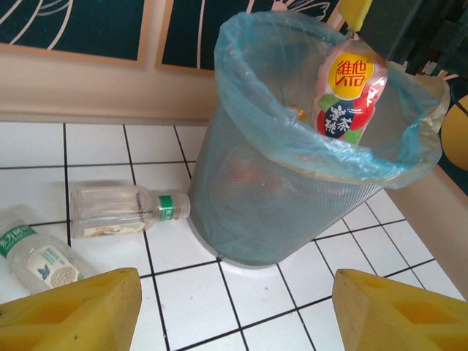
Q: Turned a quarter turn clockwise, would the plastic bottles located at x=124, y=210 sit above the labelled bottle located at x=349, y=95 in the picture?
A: Yes.
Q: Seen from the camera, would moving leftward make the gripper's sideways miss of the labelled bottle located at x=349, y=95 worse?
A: Yes.
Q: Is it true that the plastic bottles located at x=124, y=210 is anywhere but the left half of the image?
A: No.
